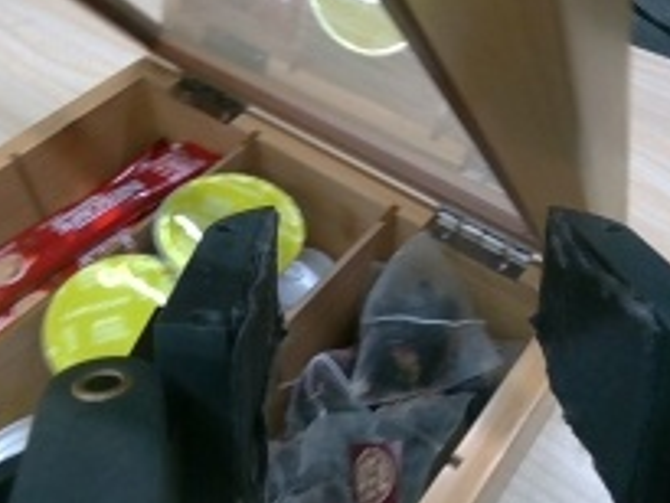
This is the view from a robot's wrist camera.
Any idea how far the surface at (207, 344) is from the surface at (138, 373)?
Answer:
0.007 m
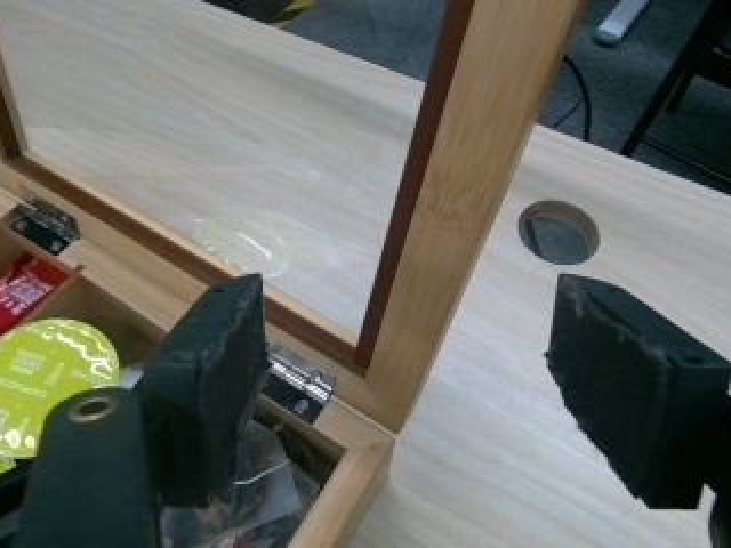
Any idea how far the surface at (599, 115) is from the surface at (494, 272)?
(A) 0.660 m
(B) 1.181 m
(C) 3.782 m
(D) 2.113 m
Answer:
(B)
